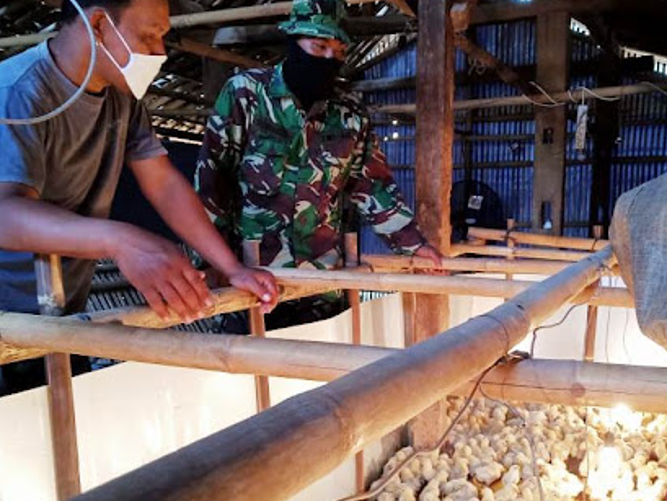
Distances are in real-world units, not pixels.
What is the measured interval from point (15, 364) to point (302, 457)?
1505mm

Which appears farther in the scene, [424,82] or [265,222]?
[424,82]

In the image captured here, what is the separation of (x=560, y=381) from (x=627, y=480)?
7.50ft

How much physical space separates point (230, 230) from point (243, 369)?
5.07 feet

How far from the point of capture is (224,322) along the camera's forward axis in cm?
252

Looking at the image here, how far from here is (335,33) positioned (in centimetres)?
230

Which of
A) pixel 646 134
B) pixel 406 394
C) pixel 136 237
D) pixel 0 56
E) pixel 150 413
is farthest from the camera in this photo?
pixel 646 134

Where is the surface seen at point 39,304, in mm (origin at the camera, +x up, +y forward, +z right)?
(-126, 1432, -684)

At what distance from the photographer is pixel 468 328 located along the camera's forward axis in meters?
0.87

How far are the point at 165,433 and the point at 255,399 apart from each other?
0.40m

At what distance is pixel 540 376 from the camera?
1.01 meters

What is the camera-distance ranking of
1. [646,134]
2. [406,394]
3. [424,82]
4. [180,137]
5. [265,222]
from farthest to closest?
[180,137] > [646,134] > [424,82] > [265,222] > [406,394]

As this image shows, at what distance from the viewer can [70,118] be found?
1.53m

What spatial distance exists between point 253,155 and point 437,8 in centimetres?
139

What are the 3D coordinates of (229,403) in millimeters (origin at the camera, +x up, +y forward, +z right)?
(-548, 2122, -367)

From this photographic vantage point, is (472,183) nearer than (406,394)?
No

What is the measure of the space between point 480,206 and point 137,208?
5393 millimetres

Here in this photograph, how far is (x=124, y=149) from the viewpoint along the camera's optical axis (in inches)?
70.1

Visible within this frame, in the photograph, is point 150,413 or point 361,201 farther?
point 361,201

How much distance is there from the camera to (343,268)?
2.34 meters

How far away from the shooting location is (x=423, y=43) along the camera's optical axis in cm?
310

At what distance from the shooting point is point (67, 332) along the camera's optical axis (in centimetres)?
120

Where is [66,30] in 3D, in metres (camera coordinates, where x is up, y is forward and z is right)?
(0.55, 1.50, -0.66)
